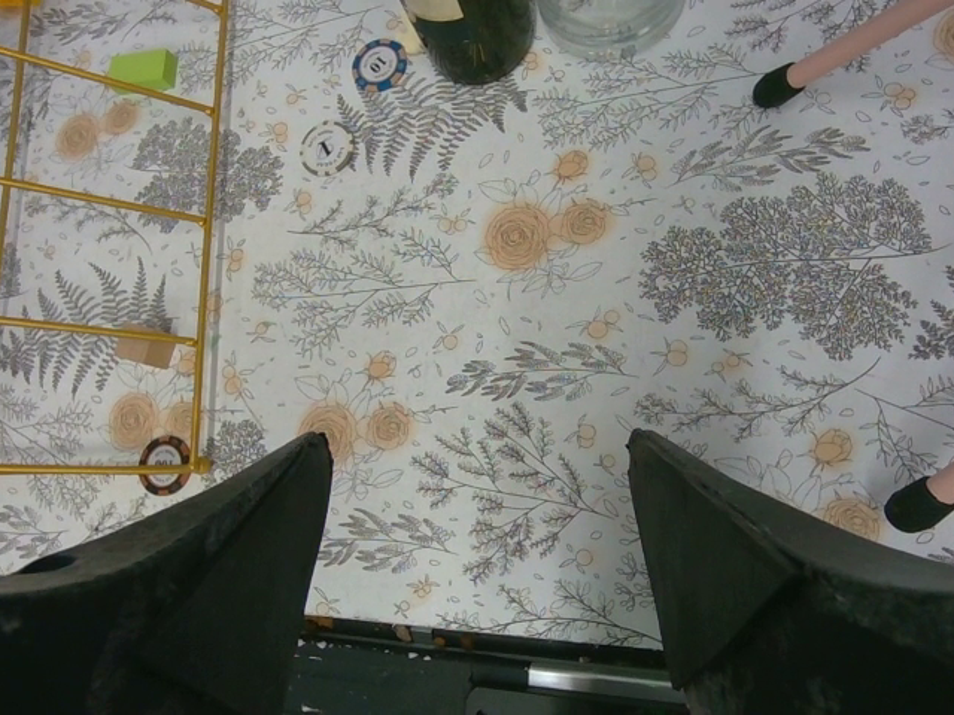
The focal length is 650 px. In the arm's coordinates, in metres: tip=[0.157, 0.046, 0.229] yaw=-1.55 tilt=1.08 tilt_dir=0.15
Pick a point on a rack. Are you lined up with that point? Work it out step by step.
Rack: pixel (42, 469)
Where the gripper would land, going straight down: (577, 470)
Gap right in the image ~ -0.354 m
Gap up in the image ~ 0.001 m
Image right, in the arm's axes = (cos(yaw), sin(yaw)) = (cos(-1.55), sin(-1.55)) = (0.021, -1.000)
Image up, in the arm's axes = (-sin(yaw), cos(yaw)) = (1.000, 0.021)
Move = gap right * image right + gap up * image up = -0.354 * (0.021, -1.000) + 0.001 * (1.000, 0.021) = (-0.006, 0.354) m
New position = tip + move = (0.157, 0.046) + (-0.006, 0.354) = (0.151, 0.400) m
Length of the move = sqrt((-0.006)**2 + 0.354**2) = 0.354 m
Lined up (within 0.02 m)? 0.354 >= 0.02, so no
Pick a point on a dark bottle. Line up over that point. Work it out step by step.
Dark bottle: pixel (473, 30)
Where the gripper would land, going straight down: (577, 470)
Gap right in the image ~ -0.048 m
Gap up in the image ~ 0.251 m
Image right, in the arm's axes = (cos(yaw), sin(yaw)) = (cos(-1.55), sin(-1.55)) = (0.021, -1.000)
Image up, in the arm's axes = (-sin(yaw), cos(yaw)) = (1.000, 0.021)
Move = gap right * image right + gap up * image up = -0.048 * (0.021, -1.000) + 0.251 * (1.000, 0.021) = (0.250, 0.053) m
New position = tip + move = (0.157, 0.046) + (0.250, 0.053) = (0.407, 0.099) m
Length of the move = sqrt(0.250**2 + 0.053**2) = 0.256 m
Lined up before moving (within 0.02 m)? 0.256 >= 0.02, so no
